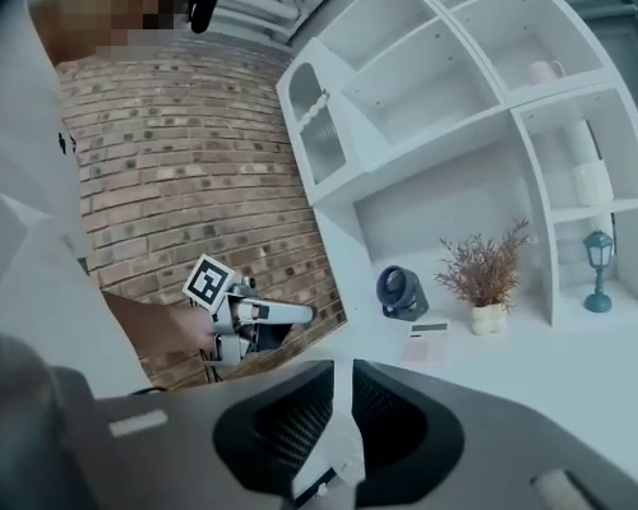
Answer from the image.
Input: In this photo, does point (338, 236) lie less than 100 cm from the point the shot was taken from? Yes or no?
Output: Yes.
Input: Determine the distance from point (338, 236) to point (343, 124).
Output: Roughly 43.7 cm in a straight line.
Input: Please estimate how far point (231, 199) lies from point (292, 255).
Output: Best guess: 33.4 cm.
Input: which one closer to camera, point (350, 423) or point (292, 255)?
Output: Point (350, 423) is nearer.
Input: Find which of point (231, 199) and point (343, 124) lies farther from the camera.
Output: That would be point (231, 199).
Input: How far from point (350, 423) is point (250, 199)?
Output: Around 80.2 cm.
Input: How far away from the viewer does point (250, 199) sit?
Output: 76.6 cm.
